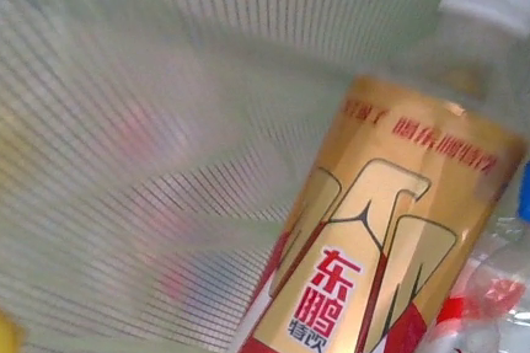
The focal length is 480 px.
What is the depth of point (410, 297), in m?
0.163
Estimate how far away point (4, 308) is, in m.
0.135
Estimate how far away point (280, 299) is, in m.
0.179
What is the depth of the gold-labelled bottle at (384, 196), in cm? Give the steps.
Real size ≈ 6.1 cm
Edges: (316, 159), (471, 245)
Apparent size = √((471 - 316)² + (245 - 159)²) = 177 px
Depth = focal length × real size / apparent size = 480 × 6.1 / 177 = 16.5 cm
